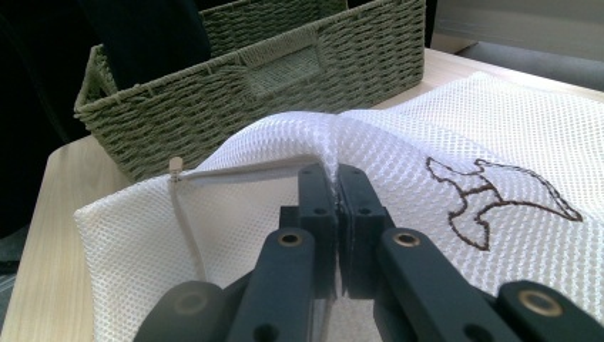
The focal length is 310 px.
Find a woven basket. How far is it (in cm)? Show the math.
Position in the image: (311, 56)
Endpoints: (86, 125), (424, 15)
Span in the image = √((424 − 86)² + (125 − 15)²) = 355 px
True span ≈ 37.6 cm
Depth = focal length × true span ÷ span in the image = 310 × 37.6 ÷ 355 = 32.8 cm
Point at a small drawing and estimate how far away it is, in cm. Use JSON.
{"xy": [480, 185], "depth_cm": 18.0}
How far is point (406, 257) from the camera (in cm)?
6.6
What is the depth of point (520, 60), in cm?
130.7
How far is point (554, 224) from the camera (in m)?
0.168
